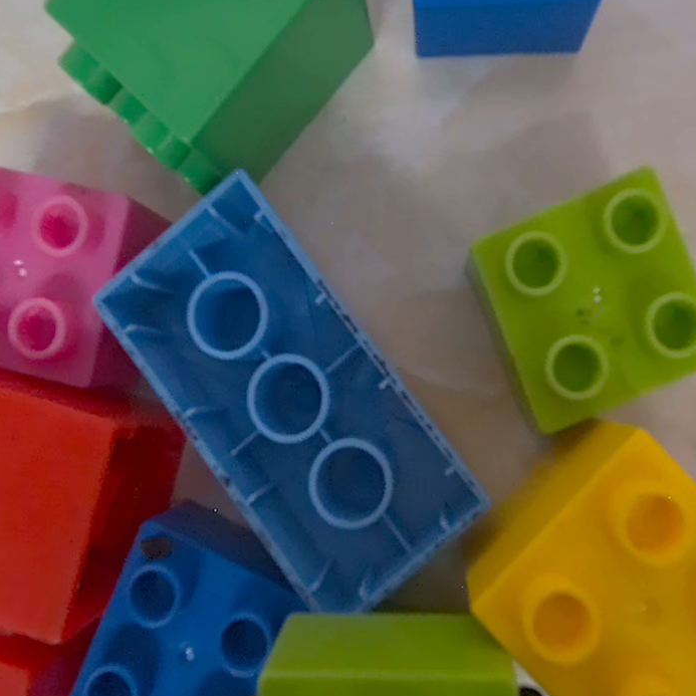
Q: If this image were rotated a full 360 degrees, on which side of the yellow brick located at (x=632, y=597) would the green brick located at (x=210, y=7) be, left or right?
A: Left
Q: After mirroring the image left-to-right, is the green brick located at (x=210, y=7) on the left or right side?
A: Right
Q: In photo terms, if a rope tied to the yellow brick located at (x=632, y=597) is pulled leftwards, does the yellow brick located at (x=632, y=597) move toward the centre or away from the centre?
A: Toward the centre
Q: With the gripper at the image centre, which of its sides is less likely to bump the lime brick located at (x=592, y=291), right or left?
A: Left
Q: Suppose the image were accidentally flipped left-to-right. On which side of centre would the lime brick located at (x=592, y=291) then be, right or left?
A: Left
